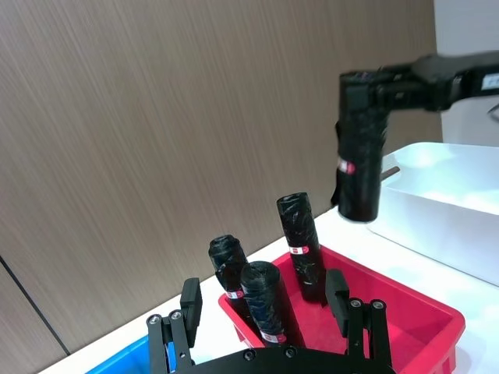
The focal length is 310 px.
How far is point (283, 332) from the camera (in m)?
0.309
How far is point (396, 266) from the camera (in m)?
0.488
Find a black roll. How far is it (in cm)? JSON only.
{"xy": [266, 295], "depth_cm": 29.1}
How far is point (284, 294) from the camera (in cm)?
31.0
